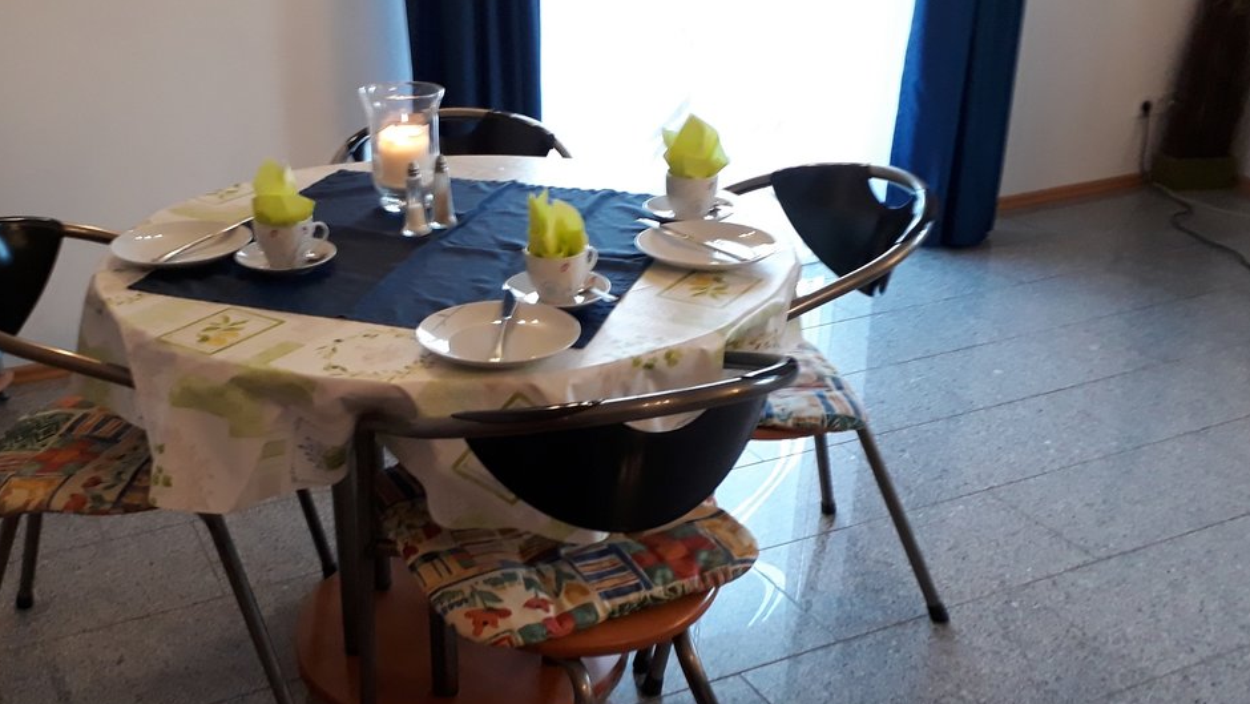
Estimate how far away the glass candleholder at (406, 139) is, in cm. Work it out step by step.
Edge pixels: (391, 83), (399, 213)
Actual size: about 21.7 cm
Size in pixels = sqrt((399 - 391)^2 + (213 - 83)^2) = 130 px
Focal length: about 1240 px
Distance from the camera = focal length * actual size / size in pixels = 1240 * 21.7 / 130 = 207.0 cm
